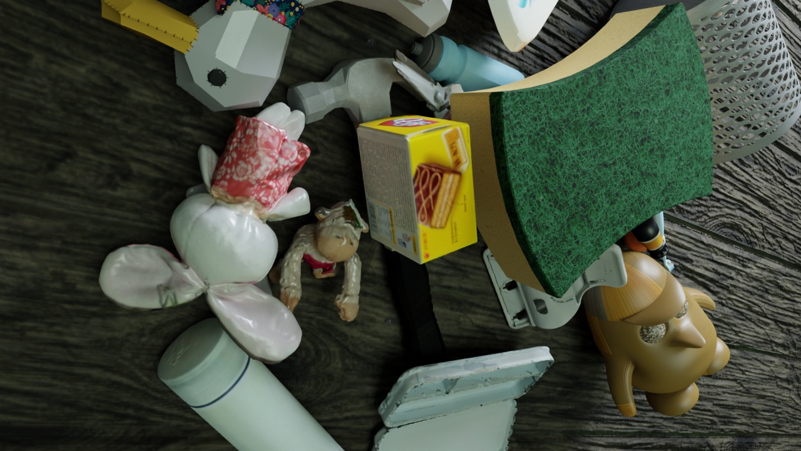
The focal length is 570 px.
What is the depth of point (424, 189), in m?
0.453
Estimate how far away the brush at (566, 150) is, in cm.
54.9
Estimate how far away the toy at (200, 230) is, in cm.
44.0
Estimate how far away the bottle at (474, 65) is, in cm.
55.1
